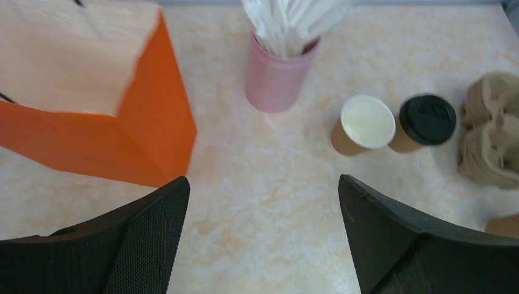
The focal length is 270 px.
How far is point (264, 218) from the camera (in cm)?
43.3
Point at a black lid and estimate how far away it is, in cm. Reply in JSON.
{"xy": [428, 113], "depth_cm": 41.7}
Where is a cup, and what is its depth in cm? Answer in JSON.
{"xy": [363, 131], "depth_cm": 45.5}
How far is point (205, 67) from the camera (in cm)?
51.9
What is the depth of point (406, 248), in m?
0.078
